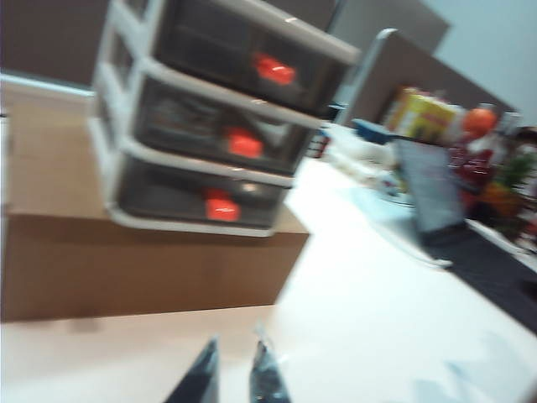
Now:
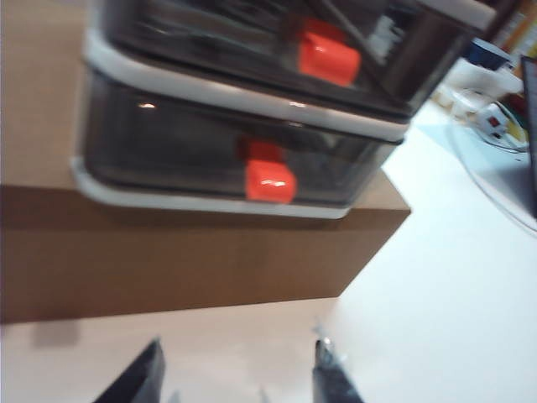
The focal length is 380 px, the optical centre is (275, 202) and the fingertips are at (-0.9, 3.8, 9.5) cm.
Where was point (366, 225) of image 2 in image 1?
[283, 243]
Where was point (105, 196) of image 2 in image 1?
[129, 222]
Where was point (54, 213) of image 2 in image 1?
[96, 235]
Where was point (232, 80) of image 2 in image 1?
[196, 156]
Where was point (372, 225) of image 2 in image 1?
[287, 243]
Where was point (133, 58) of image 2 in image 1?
[147, 147]
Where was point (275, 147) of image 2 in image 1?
[222, 192]
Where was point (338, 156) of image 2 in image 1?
[259, 197]
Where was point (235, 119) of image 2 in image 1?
[201, 175]
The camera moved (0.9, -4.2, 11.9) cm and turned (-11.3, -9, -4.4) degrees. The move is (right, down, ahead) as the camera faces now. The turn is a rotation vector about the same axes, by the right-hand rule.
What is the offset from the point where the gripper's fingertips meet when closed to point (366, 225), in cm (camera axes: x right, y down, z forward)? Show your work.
In image 1: (283, 243)
Lens distortion: small
Without the rotation = (283, 243) rotated by (11.3, 9, 4.4) degrees = (343, 171)
Disparity in y = 171 - 225 = -54 px
Pixels from centre = 171 - 202 = -31 px
Depth = (focal length * move down - pixels from centre * move ahead) / disparity = (380 * (-4.2) - (-31) * 11.9) / (-54) = (-1596 - (-368.9)) / (-54) = -1227.1 / (-54) = 22.7 cm
Right of the camera = (x - centre x) * depth / focal length = (366 - 275) * 22.7 / 380 = 5.4 cm
Down from the camera = (y - centre y) * depth / focal length = (225 - 202) * 22.7 / 380 = 1.4 cm
From the fingertips = (right, down, depth) - fingertips = (5.4, 1.4, 22.7) - (-0.9, 3.8, 9.5) = (6.3, -2.4, 13.2) cm
Is that point where the fingertips would close? no
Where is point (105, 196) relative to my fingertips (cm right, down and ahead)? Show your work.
In image 1: (129, 222)
Lens distortion: small
Without the rotation = (129, 222) rotated by (11.3, 9, 4.4) degrees = (195, 139)
Disparity in x = 195 - 105 = 90 px
Pixels from centre = 195 - 275 = -80 px
Depth = (focal length * move right - pixels from centre * move ahead) / disparity = (380 * 0.9 - (-80) * 11.9) / 90 = (342 - (-952)) / 90 = 1294 / 90 = 14.4 cm
Right of the camera = (x - centre x) * depth / focal length = (105 - 275) * 14.4 / 380 = -6.4 cm
Down from the camera = (y - centre y) * depth / focal length = (196 - 202) * 14.4 / 380 = -0.2 cm
From the fingertips = (right, down, depth) - fingertips = (-6.4, -0.2, 14.4) - (-0.9, 3.8, 9.5) = (-5.5, -4.0, 4.9) cm
Is that point where the fingertips would close? no
